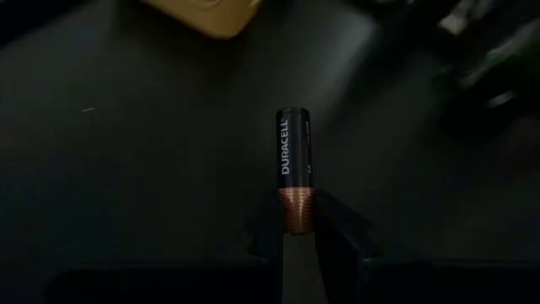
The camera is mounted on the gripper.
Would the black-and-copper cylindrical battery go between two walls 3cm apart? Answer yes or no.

yes

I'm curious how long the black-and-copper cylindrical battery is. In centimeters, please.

4.9

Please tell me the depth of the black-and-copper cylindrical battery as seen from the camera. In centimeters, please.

10.3

